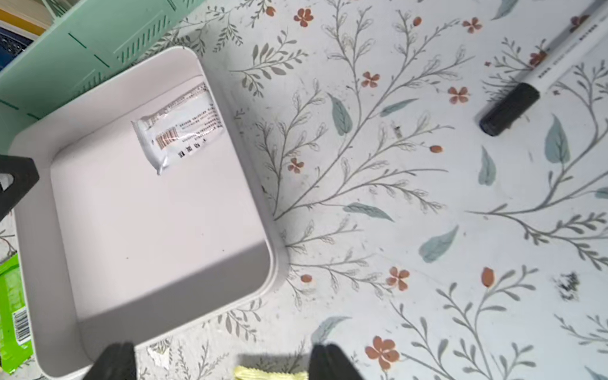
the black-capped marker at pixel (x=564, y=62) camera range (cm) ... 30.2
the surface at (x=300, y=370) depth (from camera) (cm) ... 30.2
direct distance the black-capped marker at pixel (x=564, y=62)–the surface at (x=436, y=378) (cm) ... 21.5
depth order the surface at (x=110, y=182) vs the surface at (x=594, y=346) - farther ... surface at (x=110, y=182)
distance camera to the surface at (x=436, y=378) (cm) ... 29.3
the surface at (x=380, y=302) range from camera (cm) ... 30.3
